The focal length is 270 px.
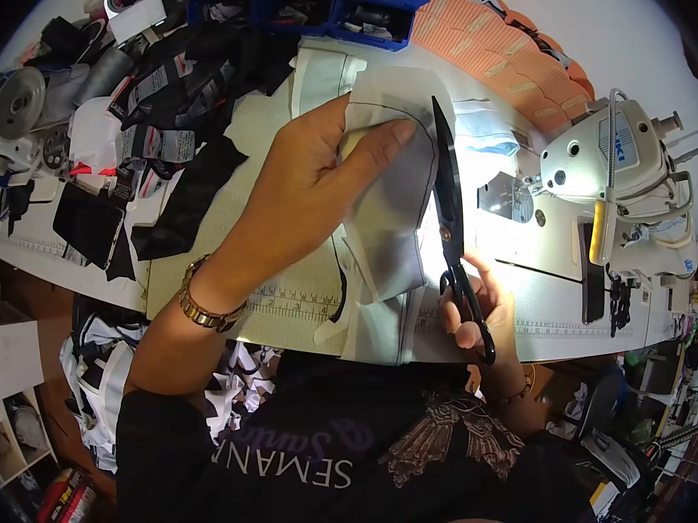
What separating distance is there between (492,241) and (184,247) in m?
0.34

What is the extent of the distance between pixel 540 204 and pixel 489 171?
0.320 ft

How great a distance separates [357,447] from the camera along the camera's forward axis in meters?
0.17

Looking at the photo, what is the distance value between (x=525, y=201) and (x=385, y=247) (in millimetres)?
233

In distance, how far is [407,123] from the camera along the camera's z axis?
126mm

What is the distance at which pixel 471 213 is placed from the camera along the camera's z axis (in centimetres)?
28.3

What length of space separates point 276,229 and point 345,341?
161mm

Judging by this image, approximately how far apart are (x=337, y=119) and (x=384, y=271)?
140mm

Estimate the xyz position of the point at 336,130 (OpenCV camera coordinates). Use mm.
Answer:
(-6, -64, 118)

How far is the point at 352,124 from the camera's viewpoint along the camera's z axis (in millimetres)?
121

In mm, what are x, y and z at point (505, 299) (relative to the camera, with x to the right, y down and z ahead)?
(137, 32, 203)

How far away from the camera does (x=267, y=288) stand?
24.6cm

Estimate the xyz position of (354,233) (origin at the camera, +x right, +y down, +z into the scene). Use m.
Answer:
(0.004, -0.022, 0.209)

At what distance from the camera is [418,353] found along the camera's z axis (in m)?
0.26

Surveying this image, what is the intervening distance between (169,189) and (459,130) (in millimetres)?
342

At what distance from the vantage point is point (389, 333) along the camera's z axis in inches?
9.91

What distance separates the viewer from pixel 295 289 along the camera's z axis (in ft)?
0.82

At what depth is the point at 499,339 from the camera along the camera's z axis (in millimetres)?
198
